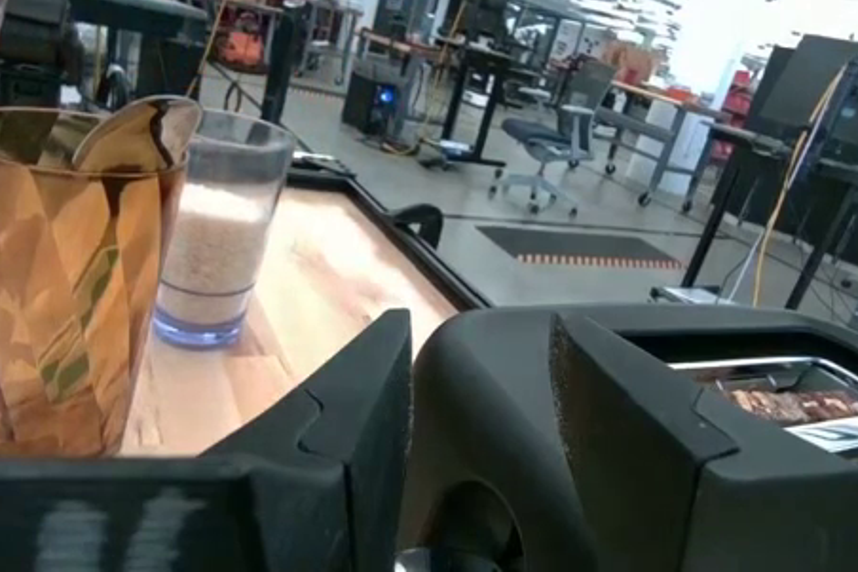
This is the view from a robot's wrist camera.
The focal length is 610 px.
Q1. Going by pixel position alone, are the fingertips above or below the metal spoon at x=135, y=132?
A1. below

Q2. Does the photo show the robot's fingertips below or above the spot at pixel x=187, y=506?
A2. above

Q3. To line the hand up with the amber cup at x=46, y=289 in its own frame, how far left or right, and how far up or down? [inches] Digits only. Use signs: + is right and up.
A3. -6.2, -1.9

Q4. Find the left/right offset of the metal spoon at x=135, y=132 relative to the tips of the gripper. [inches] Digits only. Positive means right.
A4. -5.1

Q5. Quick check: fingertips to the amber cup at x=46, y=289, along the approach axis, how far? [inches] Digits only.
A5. 4.7

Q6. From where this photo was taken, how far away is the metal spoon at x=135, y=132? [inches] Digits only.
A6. 10.0

